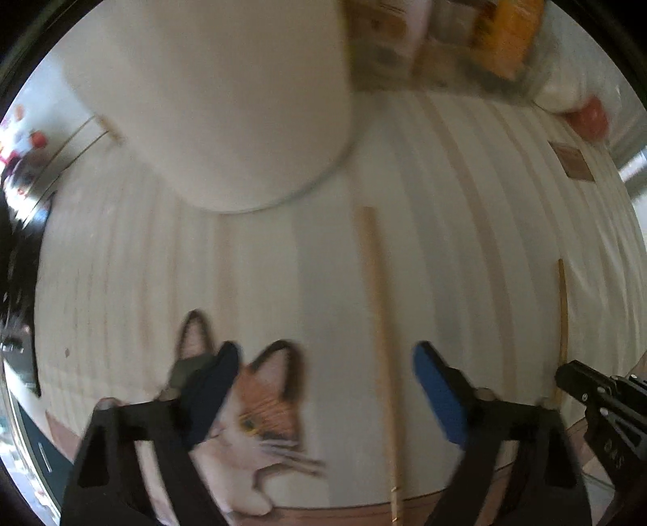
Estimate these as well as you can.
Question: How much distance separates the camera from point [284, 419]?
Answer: approx. 128 millimeters

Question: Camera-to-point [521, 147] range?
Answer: approx. 153 millimeters

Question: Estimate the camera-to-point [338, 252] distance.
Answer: approx. 147 millimeters

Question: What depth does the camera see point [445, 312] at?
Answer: approx. 134 millimeters

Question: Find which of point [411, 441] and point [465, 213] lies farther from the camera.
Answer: point [465, 213]

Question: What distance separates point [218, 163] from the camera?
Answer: approx. 106 millimeters

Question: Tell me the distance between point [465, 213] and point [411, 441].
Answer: approx. 151 millimeters

